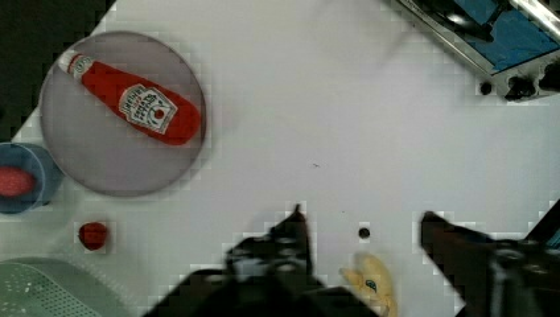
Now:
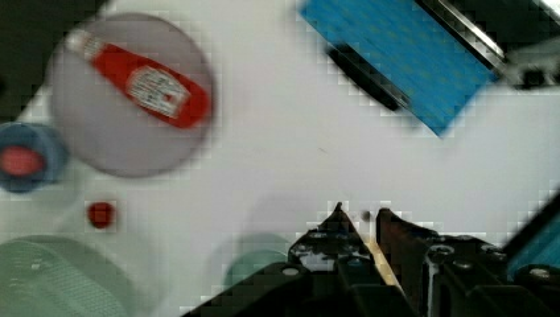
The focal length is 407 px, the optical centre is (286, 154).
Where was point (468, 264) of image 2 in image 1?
on the gripper
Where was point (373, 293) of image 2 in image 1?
on the gripper
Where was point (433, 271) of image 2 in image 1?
on the gripper
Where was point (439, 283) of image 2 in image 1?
on the gripper
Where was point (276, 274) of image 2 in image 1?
on the gripper
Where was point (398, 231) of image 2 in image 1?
on the gripper
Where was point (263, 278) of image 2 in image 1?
on the gripper
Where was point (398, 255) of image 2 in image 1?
on the gripper
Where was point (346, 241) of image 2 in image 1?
on the gripper
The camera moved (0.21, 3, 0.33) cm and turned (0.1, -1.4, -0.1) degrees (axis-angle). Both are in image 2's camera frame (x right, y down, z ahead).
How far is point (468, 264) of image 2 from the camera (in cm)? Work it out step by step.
Match in image 1: it moves with the camera, so can't triangulate
Depth ≈ 11.3 cm
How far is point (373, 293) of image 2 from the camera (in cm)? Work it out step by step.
Match in image 1: it moves with the camera, so can't triangulate
Depth ≈ 8.7 cm
